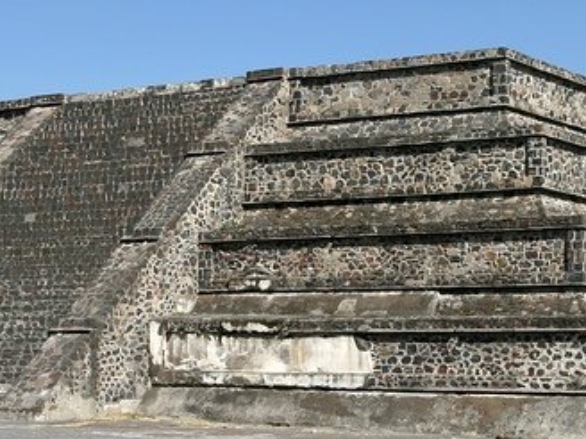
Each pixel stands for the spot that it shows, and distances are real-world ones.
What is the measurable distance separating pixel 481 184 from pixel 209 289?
15.5 feet

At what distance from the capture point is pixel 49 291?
25.1m

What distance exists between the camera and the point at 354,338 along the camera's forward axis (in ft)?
74.5

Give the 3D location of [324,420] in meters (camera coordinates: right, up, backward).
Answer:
(0.45, -2.87, -22.31)

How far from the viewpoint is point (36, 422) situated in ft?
72.0

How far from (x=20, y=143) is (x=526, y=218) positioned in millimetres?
11634

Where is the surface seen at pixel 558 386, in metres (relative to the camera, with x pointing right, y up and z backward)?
(3.59, -2.26, -21.11)

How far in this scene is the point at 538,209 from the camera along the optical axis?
76.3 ft

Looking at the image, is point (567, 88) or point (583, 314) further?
point (567, 88)

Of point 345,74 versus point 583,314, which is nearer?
point 583,314

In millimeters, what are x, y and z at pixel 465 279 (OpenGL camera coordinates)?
(2555, -886, -23119)

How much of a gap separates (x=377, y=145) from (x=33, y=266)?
6.12m

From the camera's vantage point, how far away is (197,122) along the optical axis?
91.7 feet

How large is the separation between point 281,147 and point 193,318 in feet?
12.2

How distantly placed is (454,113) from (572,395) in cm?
670

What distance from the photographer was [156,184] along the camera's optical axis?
26.7 metres

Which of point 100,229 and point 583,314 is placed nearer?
point 583,314

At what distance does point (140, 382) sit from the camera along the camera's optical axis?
24040mm

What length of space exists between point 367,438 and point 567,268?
3945mm

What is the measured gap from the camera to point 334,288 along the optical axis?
24.2 metres

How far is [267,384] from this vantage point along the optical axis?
23236 mm
